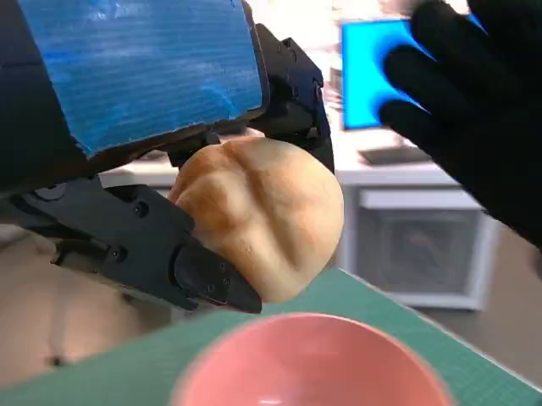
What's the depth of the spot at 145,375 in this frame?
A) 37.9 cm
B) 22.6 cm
A)
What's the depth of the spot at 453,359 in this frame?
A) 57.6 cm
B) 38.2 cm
B)
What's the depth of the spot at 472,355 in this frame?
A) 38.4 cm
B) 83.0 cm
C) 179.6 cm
A)
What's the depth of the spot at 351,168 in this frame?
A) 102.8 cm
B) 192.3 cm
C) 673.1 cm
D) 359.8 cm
A)
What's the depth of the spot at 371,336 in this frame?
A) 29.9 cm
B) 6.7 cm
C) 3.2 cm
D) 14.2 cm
A)
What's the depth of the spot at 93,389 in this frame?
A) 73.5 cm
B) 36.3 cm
B)
